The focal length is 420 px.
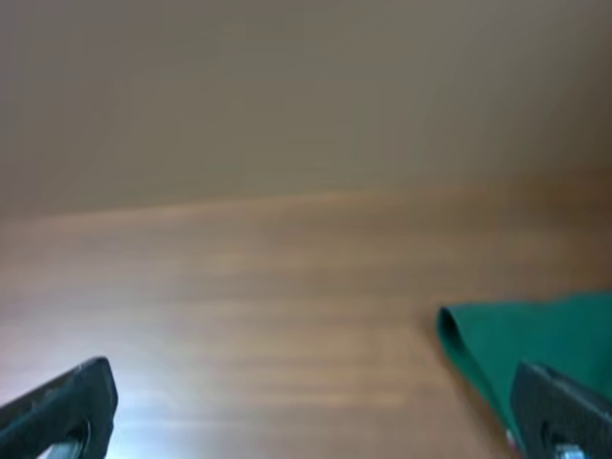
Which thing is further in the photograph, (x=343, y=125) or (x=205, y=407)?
(x=343, y=125)

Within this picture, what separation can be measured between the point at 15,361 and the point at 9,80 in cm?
41.4

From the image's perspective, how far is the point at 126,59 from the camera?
0.598 meters

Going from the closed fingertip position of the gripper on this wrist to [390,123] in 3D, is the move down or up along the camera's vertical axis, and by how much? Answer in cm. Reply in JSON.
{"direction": "up", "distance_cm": 19.7}

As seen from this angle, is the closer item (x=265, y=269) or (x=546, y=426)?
(x=546, y=426)

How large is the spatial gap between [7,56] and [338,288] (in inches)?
22.99

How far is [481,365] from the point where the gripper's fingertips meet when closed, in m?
0.365

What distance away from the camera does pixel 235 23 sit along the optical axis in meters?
0.550

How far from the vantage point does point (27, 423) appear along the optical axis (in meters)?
0.068

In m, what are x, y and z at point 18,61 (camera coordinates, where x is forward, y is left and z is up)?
(0.617, 0.420, 0.246)

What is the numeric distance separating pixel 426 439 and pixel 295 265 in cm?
28.9

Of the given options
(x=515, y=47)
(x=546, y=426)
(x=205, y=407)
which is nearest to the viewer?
(x=546, y=426)

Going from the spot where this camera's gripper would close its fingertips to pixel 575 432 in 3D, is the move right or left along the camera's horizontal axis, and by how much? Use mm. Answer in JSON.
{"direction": "right", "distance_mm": 45}

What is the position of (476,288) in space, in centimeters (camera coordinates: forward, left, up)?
(51.5, -21.6, -7.5)

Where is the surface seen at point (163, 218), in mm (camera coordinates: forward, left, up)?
(753, 254, 19)

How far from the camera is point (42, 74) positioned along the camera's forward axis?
0.627 m

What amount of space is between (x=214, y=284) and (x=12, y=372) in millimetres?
280

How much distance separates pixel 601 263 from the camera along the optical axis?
1.665 feet

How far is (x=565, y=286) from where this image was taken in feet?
1.620

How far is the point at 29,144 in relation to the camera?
718 millimetres

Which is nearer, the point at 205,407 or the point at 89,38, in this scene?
the point at 205,407

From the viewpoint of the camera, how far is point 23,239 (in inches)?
30.94

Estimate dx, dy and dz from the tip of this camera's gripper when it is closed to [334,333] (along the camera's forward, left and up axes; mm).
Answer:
(412, -32, -93)

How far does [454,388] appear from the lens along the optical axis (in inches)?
16.89

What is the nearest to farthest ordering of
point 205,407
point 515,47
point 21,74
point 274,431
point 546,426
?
1. point 546,426
2. point 274,431
3. point 205,407
4. point 515,47
5. point 21,74

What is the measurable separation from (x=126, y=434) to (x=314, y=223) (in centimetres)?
37.6

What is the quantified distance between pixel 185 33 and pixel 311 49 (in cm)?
17.2
